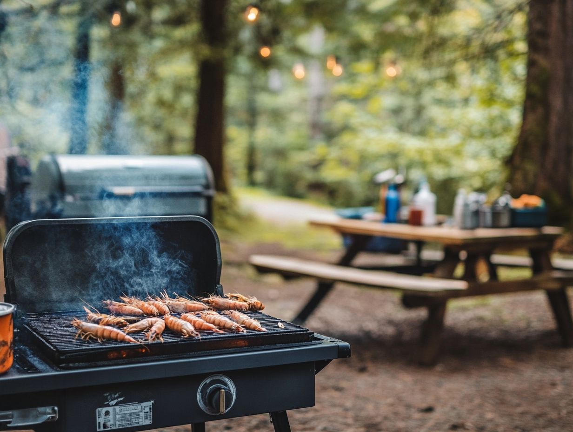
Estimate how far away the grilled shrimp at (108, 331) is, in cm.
194.3
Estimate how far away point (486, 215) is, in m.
5.543
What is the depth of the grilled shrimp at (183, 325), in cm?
202.9
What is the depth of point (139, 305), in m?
2.270
